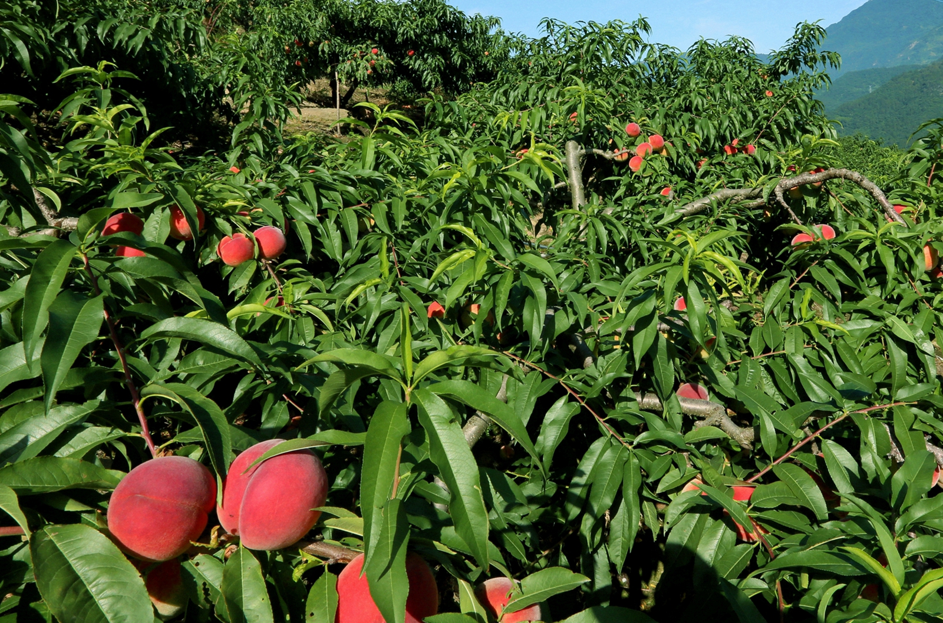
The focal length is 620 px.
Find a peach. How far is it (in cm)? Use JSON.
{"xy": [273, 497], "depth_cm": 41.3}
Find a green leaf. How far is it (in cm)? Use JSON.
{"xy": [457, 472], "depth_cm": 37.6}
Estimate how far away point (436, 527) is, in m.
0.467
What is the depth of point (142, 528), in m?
0.403
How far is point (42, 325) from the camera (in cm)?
42.2
